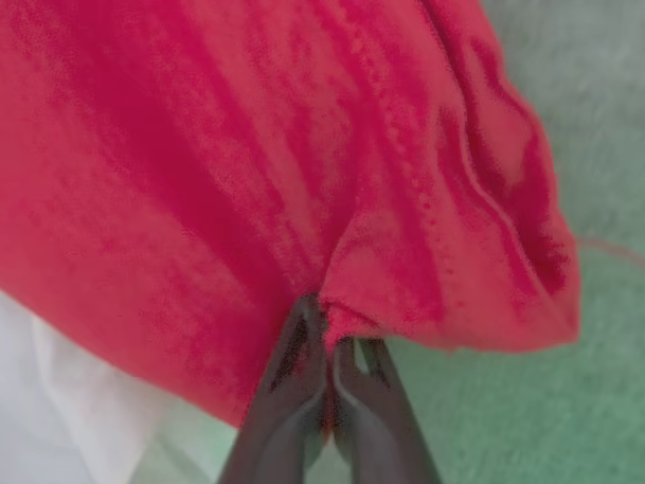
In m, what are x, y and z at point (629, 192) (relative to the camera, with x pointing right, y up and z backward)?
(0.047, 0.008, -0.080)

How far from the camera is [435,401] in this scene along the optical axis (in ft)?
0.329

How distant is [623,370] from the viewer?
89 mm

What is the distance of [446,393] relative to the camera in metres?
0.099

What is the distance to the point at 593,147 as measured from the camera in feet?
0.261

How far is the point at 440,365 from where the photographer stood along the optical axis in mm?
97

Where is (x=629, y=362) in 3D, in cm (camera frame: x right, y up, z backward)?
(5.2, -2.0, -8.8)

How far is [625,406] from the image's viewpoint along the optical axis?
9.1cm

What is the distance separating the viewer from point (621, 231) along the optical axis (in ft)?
0.269

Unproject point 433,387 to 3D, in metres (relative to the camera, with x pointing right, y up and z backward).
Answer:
(0.021, -0.027, -0.099)

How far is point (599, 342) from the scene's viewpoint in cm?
8.9

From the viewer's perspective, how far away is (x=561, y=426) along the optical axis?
0.095 metres
